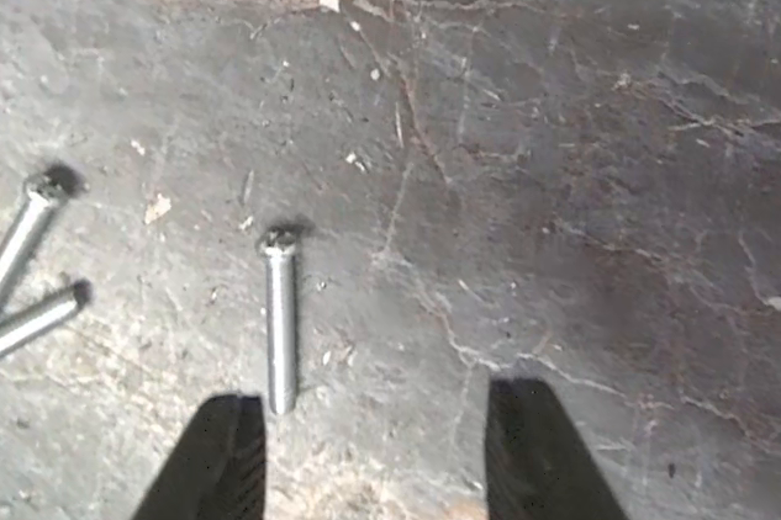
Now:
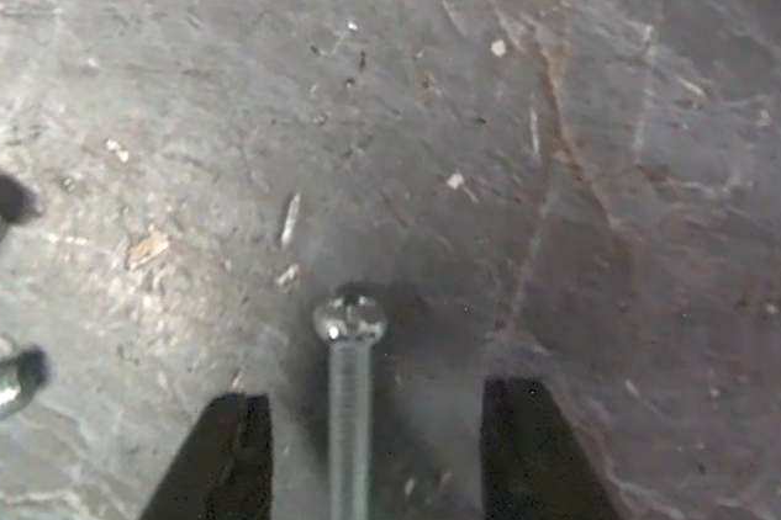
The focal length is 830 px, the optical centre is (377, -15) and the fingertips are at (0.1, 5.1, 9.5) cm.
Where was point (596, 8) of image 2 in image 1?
[433, 48]
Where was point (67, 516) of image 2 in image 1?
[102, 392]
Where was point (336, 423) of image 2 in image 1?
[277, 313]
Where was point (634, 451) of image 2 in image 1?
[467, 326]
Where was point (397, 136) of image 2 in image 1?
[314, 131]
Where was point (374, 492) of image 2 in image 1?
[299, 359]
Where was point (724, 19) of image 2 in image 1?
[509, 52]
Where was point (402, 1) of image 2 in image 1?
[316, 48]
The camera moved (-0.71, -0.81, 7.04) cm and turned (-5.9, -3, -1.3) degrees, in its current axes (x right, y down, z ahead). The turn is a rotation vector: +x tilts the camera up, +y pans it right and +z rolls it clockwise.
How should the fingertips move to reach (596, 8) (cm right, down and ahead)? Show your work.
Same point in image 1: (433, 48)
Lens distortion: small
Without the rotation = (433, 48) rotated by (5.9, 3, 1.3) degrees = (476, -36)
Parallax in x = 476 - 596 = -120 px
Pixels from centre = 476 - 377 = 99 px
Depth = (focal length * move right - pixels from centre * move ahead) / parallax = (830 * (-0.71) - 99 * 7.04) / (-120) = (-589.3 - 696.96) / (-120) = -1286.26 / (-120) = 10.7 cm
Right of the camera = (x - centre x) * depth / focal length = (596 - 377) * 10.7 / 830 = 2.8 cm
Down from the camera = (y - centre y) * depth / focal length = (8 - (-15)) * 10.7 / 830 = 0.3 cm
Offset = (right, down, depth) - fingertips = (2.8, 0.3, 10.7) - (0.1, 5.1, 9.5) = (2.7, -4.8, 1.2) cm
Is that point where the fingertips would close? no
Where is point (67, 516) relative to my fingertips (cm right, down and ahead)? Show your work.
Same point in image 1: (102, 392)
Lens distortion: small
Without the rotation = (102, 392) rotated by (5.9, 3, 1.3) degrees = (152, 280)
Parallax in y = 280 - 516 = -236 px
Pixels from centre = 280 - (-15) = 295 px
Depth = (focal length * move down - pixels from centre * move ahead) / parallax = (830 * (-0.81) - 295 * 7.04) / (-236) = (-672.3 - 2076.8) / (-236) = -2749.1 / (-236) = 11.6 cm
Right of the camera ~ -4.4 cm
Down from the camera ~ 6.9 cm
Offset = (right, down, depth) - fingertips = (-4.4, 6.9, 11.6) - (0.1, 5.1, 9.5) = (-4.5, 1.8, 2.1) cm
Is that point where the fingertips would close? no
